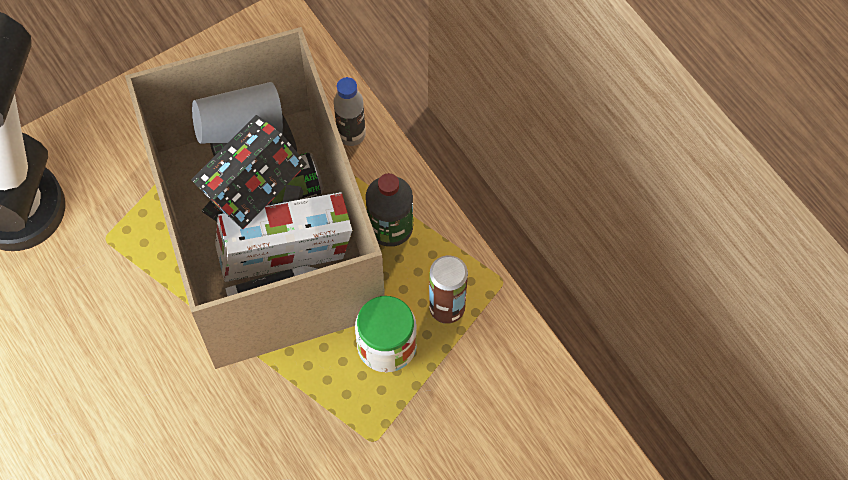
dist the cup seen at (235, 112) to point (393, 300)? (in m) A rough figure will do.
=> Around 0.3 m
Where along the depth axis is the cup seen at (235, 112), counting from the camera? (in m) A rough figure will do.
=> Around 1.8 m
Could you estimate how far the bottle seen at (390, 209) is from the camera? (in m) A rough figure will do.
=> Around 1.9 m
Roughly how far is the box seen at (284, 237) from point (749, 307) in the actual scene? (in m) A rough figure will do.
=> Around 0.7 m
